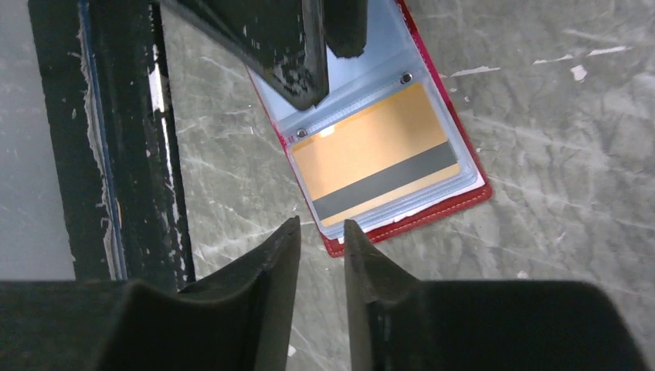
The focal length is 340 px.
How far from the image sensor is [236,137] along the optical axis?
23.2 cm

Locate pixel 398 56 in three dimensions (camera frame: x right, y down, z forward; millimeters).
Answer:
(36, -70, 184)

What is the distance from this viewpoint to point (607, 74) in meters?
0.166

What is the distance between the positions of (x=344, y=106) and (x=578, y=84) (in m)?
0.122

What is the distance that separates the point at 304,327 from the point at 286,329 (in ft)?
0.429

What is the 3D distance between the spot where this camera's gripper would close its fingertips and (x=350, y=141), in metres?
0.065

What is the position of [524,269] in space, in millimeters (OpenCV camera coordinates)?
(107, 48, 187)

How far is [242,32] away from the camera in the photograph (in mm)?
102

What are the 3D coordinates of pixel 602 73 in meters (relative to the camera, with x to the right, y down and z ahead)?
(0.135, -0.055, 0.166)

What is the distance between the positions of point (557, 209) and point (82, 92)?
34.2 centimetres

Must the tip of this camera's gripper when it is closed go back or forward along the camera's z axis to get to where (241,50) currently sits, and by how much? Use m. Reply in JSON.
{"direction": "back", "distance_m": 0.045}

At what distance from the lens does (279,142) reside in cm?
22.2

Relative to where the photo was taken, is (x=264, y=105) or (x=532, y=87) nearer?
(x=532, y=87)

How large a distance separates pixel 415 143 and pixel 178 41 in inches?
7.20

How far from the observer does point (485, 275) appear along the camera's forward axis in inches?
7.61

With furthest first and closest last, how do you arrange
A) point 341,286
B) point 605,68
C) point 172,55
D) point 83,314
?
1. point 172,55
2. point 341,286
3. point 605,68
4. point 83,314

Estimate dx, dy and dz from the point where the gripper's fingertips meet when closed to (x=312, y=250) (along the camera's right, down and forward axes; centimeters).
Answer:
(-0.8, 2.6, 7.5)

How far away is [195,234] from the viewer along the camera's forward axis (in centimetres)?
25.1

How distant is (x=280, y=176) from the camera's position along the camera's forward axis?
0.225 metres

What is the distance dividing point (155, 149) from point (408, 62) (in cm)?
19.4

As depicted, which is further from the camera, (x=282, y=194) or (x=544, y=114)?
(x=282, y=194)

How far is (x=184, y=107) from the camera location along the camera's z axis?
0.795 ft

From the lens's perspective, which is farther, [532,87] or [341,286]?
[341,286]

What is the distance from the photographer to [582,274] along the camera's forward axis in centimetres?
17.8

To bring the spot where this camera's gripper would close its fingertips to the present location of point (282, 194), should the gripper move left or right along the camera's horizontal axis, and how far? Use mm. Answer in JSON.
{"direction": "left", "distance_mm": 29}

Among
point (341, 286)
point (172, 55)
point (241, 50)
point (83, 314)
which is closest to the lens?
point (83, 314)

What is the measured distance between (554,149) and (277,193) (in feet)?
0.542
